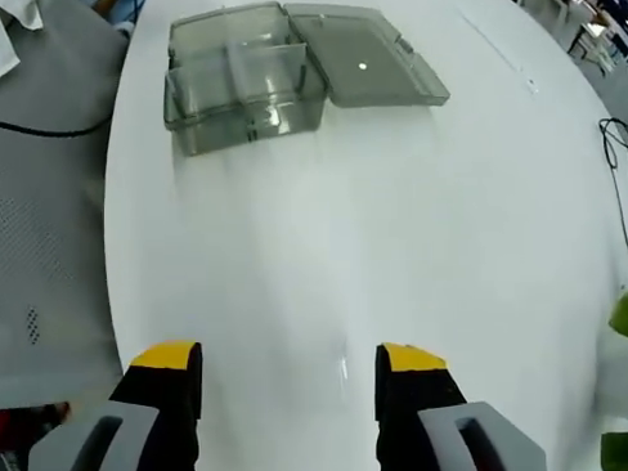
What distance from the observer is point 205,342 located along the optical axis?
0.154 meters

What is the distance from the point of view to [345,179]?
19.6 cm

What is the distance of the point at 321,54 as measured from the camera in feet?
0.665

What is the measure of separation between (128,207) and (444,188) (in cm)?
25.1

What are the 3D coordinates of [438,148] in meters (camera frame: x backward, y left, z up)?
(-0.214, -0.111, 0.075)

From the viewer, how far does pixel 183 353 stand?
3.39 inches

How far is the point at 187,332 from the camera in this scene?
6.07 inches

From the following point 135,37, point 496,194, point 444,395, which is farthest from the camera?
point 135,37

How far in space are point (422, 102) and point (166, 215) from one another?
0.723ft

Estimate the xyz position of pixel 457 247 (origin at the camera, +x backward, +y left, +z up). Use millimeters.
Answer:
(-189, -110, -10)

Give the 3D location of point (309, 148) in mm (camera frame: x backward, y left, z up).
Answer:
(-201, 3, 66)

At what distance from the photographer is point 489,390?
0.158 m

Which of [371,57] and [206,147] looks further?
[371,57]

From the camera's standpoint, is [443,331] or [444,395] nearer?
[444,395]

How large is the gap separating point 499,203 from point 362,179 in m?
0.136

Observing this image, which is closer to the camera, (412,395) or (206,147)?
(412,395)

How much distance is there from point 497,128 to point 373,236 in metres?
0.209

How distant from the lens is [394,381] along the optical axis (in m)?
0.078

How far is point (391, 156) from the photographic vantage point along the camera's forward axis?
206 mm

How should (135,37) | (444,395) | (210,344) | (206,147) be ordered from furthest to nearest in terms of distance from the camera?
1. (135,37)
2. (206,147)
3. (210,344)
4. (444,395)

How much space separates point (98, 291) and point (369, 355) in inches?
7.77

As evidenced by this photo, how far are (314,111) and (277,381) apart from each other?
183 millimetres

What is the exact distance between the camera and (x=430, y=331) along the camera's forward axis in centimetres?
16.9
